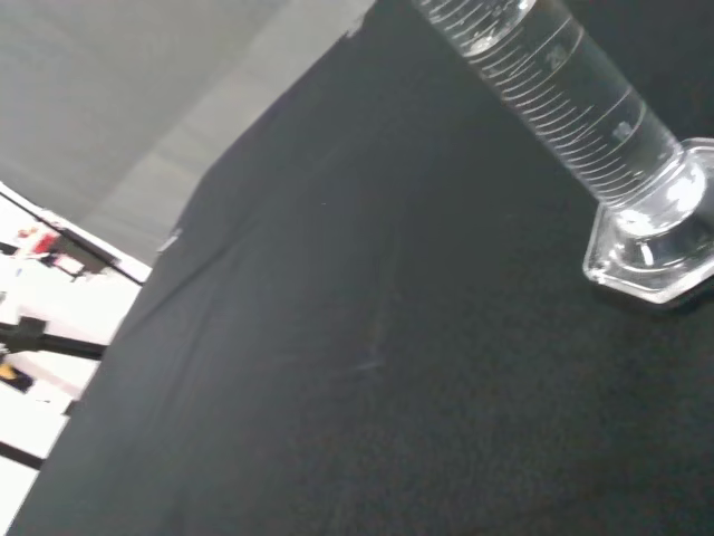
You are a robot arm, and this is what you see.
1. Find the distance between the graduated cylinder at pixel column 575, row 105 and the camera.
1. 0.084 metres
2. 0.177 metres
2
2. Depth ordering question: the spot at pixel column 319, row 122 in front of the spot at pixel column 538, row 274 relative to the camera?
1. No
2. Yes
1
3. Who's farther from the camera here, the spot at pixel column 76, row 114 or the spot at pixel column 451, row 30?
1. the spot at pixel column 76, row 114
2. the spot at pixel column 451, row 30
1
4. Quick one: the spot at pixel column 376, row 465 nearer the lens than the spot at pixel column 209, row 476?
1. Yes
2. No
1
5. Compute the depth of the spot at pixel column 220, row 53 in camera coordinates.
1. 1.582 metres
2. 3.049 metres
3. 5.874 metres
1
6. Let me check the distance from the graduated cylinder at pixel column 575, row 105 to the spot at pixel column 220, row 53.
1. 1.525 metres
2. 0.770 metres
1
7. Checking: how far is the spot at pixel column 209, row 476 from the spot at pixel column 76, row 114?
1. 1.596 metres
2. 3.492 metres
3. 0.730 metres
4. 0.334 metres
1
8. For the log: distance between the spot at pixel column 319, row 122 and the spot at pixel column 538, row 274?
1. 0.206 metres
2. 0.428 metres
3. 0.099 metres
2
